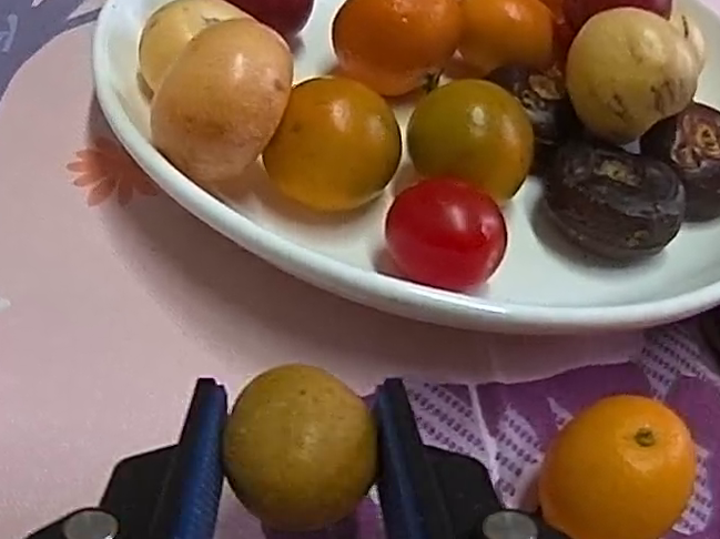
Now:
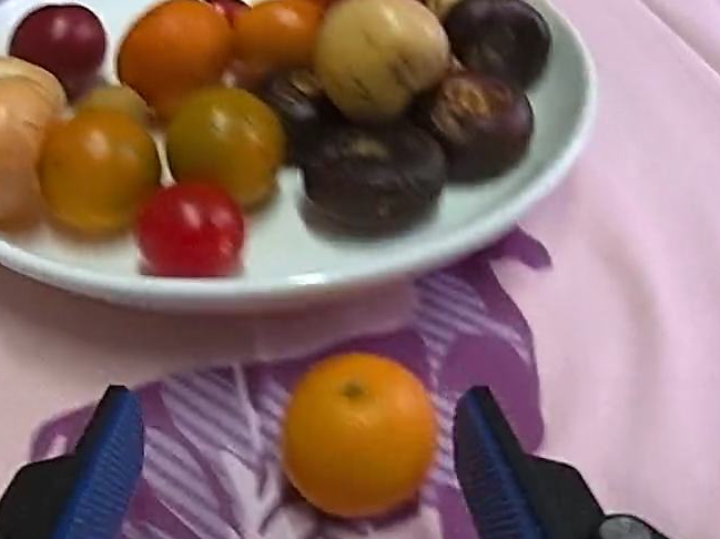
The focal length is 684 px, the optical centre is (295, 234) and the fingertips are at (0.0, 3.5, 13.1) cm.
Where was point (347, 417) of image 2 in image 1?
[625, 463]
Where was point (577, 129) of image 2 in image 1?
out of view
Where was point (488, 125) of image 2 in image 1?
[718, 165]
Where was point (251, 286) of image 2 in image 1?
[512, 304]
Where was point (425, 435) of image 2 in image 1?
[685, 487]
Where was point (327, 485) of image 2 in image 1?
[598, 532]
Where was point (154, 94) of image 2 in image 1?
[378, 68]
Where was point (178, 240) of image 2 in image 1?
[437, 241]
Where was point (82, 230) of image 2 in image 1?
[307, 209]
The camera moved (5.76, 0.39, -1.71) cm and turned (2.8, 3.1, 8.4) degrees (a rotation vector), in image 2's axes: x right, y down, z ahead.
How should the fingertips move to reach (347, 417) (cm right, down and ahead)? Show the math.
Same point in image 1: (625, 463)
Lens distortion: too large to triangulate
Depth by eye ≈ 13.8 cm
Right of the camera = (x − centre x) × depth ÷ focal length = (347 − 295) × 13.8 ÷ 684 = 1.0 cm
Down from the camera = (y − centre y) × depth ÷ focal length = (417 − 234) × 13.8 ÷ 684 = 3.7 cm
Offset = (right, down, depth) − fingertips = (1.0, 3.7, 13.8) − (0.0, 3.5, 13.1) = (1.0, 0.2, 0.7) cm
Between the fingers? maybe
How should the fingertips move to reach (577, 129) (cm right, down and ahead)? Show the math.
Same point in image 1: out of view, so can't triangulate
Depth by eye ≈ 19.4 cm
Right of the camera ≈ 8.6 cm
Down from the camera ≈ -3.2 cm
Offset = (right, down, depth) − fingertips = (8.6, -3.2, 19.4) − (0.0, 3.5, 13.1) = (8.6, -6.7, 6.3) cm
Between the fingers? no
